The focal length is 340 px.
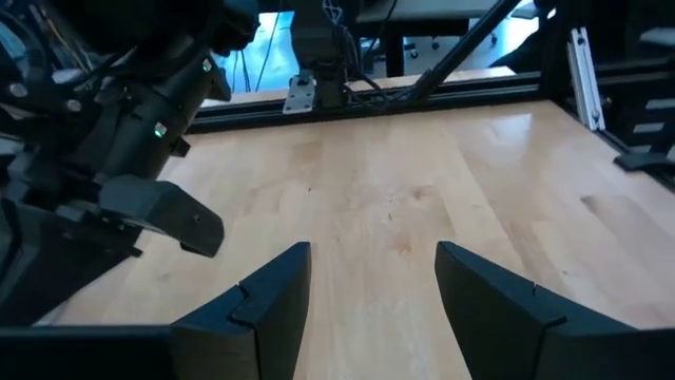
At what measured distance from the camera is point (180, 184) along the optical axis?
0.464m

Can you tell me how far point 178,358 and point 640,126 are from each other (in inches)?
29.87

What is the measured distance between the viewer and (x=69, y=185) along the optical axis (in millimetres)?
161

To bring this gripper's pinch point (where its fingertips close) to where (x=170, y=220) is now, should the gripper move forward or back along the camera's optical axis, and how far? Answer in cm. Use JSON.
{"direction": "forward", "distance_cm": 3.5}

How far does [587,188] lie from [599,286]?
0.140m

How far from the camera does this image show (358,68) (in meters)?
0.572

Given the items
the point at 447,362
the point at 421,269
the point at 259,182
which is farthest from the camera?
the point at 259,182

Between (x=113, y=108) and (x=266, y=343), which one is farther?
(x=113, y=108)

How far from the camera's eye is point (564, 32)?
1.621 feet

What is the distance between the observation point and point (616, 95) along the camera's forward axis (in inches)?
21.49

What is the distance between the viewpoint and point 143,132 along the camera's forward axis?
18.8cm

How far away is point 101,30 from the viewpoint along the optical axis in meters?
0.176

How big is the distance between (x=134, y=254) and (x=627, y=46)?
2.541 ft

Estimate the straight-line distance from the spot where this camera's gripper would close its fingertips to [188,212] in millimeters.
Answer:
91

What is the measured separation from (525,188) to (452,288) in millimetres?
339

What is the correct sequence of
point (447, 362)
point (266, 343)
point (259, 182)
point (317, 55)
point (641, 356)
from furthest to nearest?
point (317, 55)
point (259, 182)
point (447, 362)
point (266, 343)
point (641, 356)

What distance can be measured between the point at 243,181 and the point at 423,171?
0.235m

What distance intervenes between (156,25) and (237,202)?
0.249 m

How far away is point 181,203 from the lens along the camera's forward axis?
0.494ft

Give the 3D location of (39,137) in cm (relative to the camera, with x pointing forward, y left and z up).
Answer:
(15.1, 13.4, 2.5)

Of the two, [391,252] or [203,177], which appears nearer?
[391,252]

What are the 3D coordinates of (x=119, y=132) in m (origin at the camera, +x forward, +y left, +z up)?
(0.180, 0.117, 0.032)

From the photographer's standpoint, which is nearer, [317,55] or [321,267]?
[321,267]

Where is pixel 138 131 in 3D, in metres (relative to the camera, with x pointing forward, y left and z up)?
(0.186, 0.111, 0.034)

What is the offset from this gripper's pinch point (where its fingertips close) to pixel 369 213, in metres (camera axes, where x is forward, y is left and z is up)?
(0.265, -0.022, -0.003)

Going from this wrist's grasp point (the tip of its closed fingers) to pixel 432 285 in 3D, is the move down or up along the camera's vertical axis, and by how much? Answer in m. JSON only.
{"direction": "down", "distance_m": 0.059}

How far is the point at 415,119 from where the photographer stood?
1.791 ft
